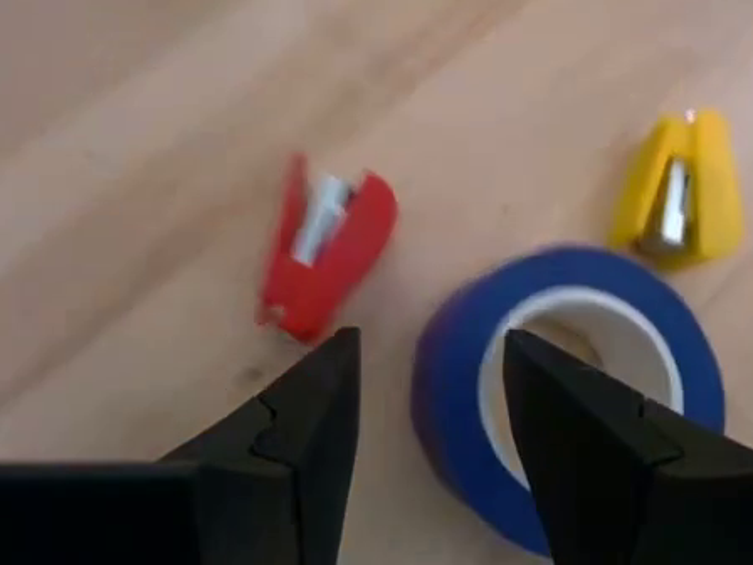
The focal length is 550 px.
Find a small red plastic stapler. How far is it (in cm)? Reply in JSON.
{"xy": [325, 249], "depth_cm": 11.4}
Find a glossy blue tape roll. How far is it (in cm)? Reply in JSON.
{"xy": [459, 377], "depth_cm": 10.6}
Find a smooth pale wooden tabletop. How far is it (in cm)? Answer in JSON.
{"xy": [51, 195], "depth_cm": 12.4}
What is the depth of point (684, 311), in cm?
11.6
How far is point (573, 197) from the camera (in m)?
0.144
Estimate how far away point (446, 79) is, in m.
0.146
